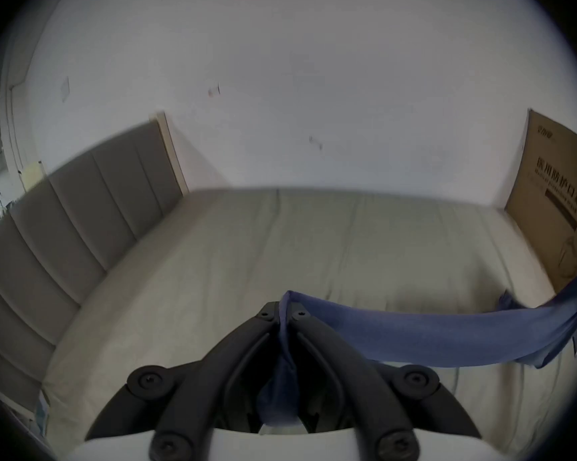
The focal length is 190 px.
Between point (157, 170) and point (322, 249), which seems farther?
point (157, 170)

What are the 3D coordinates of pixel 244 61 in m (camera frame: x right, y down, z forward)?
(-0.135, -0.533, 0.430)

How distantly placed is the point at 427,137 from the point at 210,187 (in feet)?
2.793

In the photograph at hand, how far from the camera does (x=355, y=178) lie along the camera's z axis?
2.066 feet

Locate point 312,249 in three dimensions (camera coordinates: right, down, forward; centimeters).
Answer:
(5.4, 4.3, 42.0)

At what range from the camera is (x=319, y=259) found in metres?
0.397

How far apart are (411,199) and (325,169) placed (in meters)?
0.317

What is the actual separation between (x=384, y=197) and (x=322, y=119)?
31.9 centimetres

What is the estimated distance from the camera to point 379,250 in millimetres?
396

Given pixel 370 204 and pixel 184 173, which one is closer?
pixel 370 204

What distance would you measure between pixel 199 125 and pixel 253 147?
0.237 meters

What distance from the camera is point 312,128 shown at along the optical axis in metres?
0.551

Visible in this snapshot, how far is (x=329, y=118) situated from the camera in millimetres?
517

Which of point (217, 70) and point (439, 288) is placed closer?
point (439, 288)

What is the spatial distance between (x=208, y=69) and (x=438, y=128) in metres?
0.793

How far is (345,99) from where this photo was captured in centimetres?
46.8

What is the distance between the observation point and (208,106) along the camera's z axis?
54.8cm

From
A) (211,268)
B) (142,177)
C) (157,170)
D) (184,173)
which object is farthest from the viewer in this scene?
(184,173)

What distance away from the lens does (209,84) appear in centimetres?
49.1

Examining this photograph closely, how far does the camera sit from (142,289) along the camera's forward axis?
0.354m

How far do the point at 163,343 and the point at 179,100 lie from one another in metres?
0.784

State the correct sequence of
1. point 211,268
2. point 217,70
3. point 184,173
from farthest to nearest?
point 184,173
point 217,70
point 211,268

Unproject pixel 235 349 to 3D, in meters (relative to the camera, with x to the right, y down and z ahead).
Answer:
(-0.021, 0.048, 0.065)
